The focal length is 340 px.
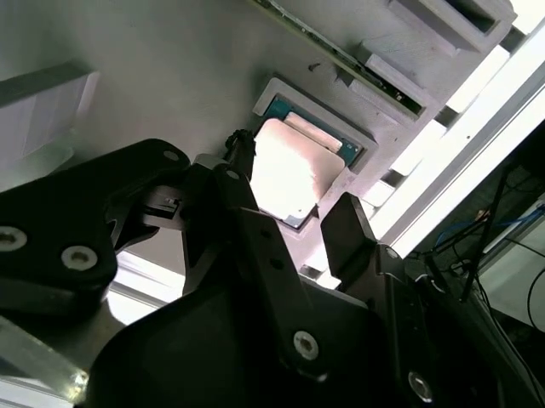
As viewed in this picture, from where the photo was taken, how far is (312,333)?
2.71 inches

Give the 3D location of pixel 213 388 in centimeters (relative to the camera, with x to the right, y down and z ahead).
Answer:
(-1.0, 3.2, 5.8)

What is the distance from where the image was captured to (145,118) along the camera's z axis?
0.533 ft

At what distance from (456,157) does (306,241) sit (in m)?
0.092

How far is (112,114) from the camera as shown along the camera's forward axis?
0.162 meters

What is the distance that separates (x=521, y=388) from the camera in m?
0.084

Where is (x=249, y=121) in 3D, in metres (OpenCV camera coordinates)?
(-0.010, -0.038, 0.162)

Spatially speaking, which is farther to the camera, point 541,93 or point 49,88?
point 541,93

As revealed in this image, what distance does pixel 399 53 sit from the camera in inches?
5.70

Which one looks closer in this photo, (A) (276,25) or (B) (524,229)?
(A) (276,25)

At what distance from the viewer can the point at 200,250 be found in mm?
106

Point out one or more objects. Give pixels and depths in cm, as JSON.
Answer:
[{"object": "grey holder", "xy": [364, 158], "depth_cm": 15.7}, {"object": "cpu", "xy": [286, 170], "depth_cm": 15.7}]

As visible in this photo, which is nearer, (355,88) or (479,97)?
(355,88)

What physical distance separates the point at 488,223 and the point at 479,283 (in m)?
0.250

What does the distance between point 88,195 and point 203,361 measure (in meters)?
0.047

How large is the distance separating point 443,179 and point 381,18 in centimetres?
9.2

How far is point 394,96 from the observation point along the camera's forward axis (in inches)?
5.20

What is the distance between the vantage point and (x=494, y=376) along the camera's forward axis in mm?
82
